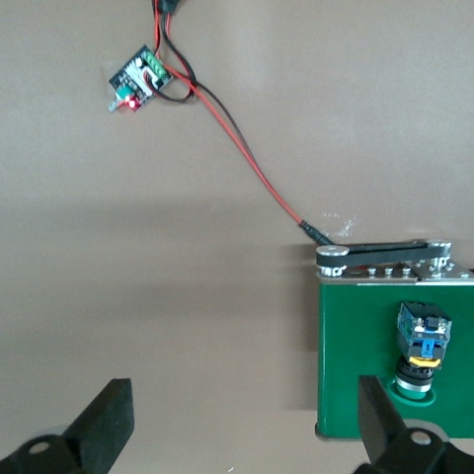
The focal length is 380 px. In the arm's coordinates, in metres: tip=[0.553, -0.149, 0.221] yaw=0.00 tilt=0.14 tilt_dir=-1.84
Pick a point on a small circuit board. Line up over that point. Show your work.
Small circuit board: pixel (135, 83)
Spot straight below the gripper: (269, 252)
Error right in the image ≈ -0.119 m
Error up in the image ≈ 0.163 m
Image right, in the arm's axes = (cos(yaw), sin(yaw)) = (cos(0.00), sin(0.00)) = (1.000, 0.000)
Image up, in the arm's axes = (-sin(yaw), cos(yaw)) = (0.000, 1.000)
Move = error right × image right + error up × image up = -0.119 × (1.000, 0.000) + 0.163 × (0.000, 1.000) = (-0.119, 0.163) m
Target = tip + move = (0.553, -0.149) + (-0.119, 0.163) = (0.434, 0.014) m
Distance to move = √((-0.119)² + 0.163²) = 0.202 m
Lined up before the move (within 0.02 m)? 0.202 ≥ 0.02, so no
